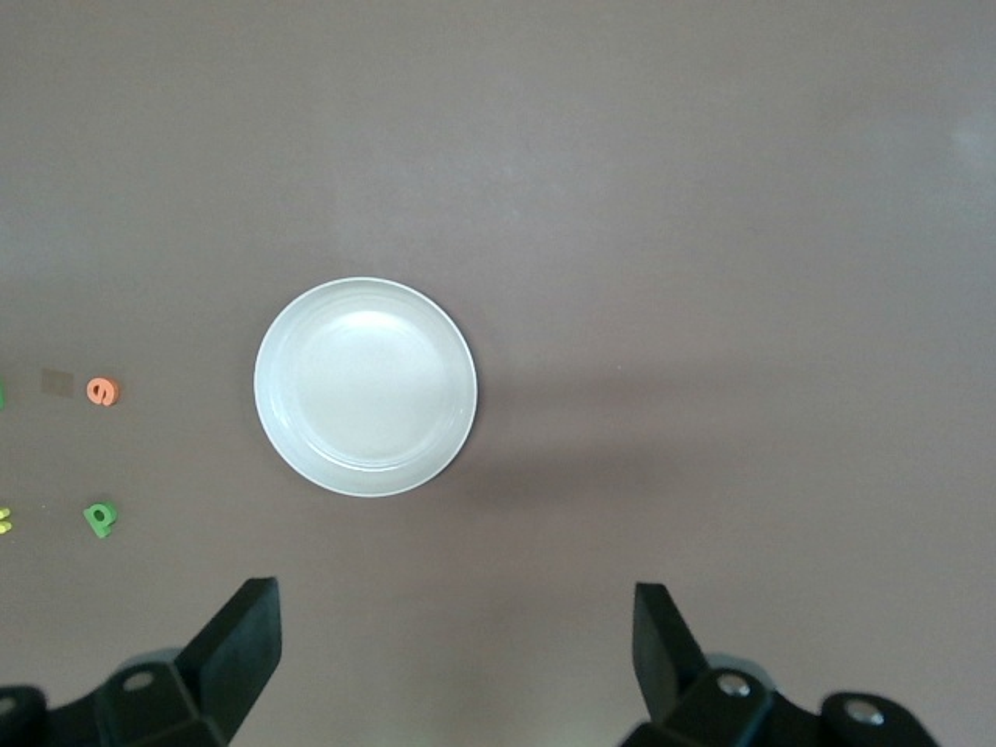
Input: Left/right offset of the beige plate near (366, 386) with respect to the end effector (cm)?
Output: Left by 11.0 centimeters.
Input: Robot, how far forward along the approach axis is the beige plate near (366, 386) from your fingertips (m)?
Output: 0.395 meters.
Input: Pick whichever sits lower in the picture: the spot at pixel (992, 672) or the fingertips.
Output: The spot at pixel (992, 672).
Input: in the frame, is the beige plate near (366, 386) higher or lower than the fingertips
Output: Higher.
